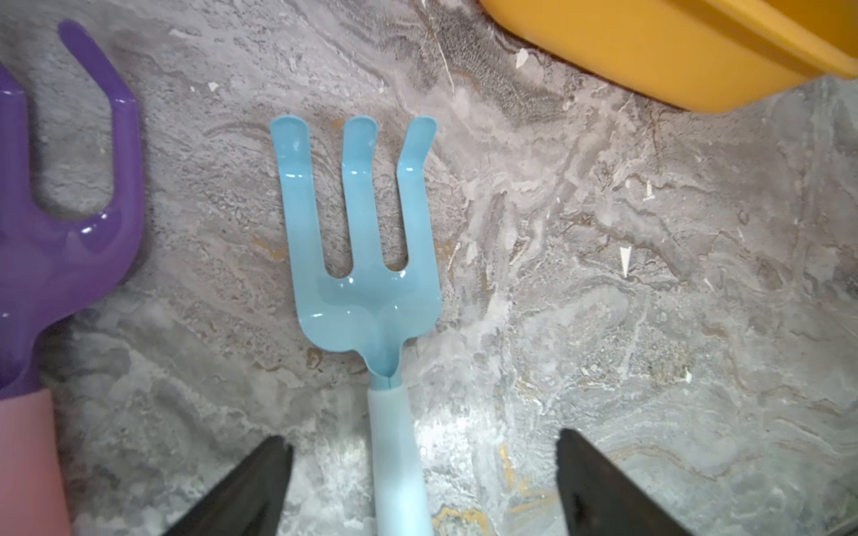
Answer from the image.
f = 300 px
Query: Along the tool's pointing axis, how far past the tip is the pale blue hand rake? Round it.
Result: 5 cm
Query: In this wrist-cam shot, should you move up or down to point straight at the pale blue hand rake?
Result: up
